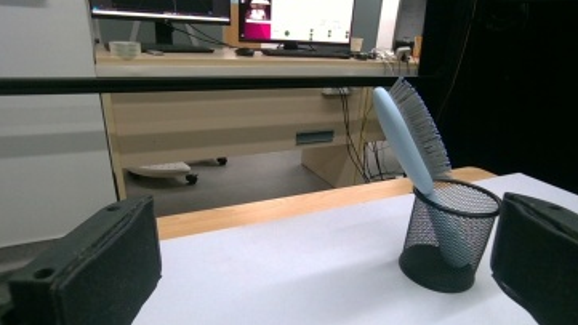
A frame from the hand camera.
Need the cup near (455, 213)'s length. approx. 0.124 m
